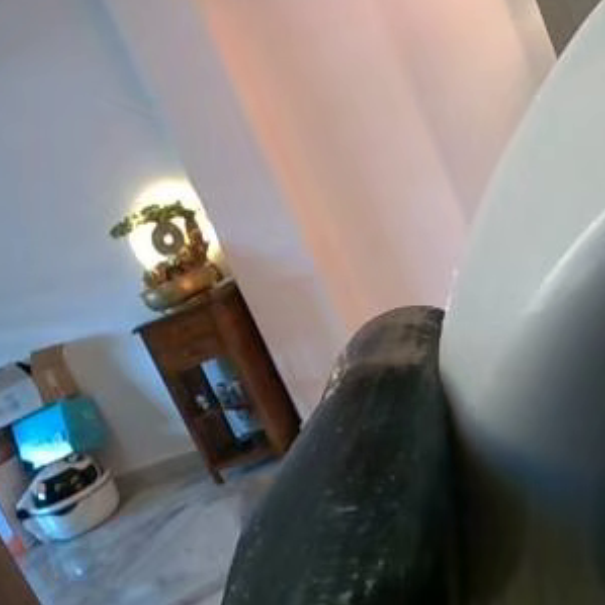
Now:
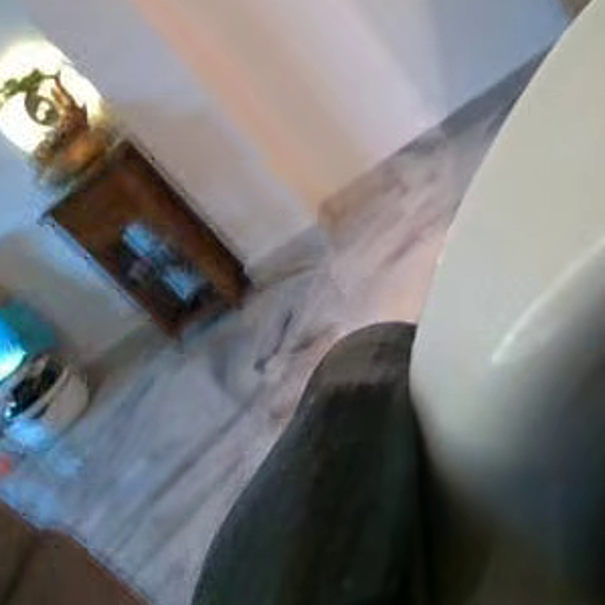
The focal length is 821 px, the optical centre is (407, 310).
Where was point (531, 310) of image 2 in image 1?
moved
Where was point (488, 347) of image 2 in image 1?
moved
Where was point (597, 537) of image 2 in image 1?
on the gripper
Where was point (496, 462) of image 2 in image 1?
moved
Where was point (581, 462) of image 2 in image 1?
on the gripper
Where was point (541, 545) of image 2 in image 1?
on the gripper
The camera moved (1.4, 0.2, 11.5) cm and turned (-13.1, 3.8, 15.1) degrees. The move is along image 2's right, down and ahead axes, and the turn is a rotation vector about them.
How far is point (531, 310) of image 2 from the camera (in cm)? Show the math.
Match in image 1: it moved, so can't triangulate
Depth by eye: about 6.1 cm
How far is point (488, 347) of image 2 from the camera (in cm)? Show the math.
Match in image 1: it moved, so can't triangulate
Depth by eye: about 6.3 cm
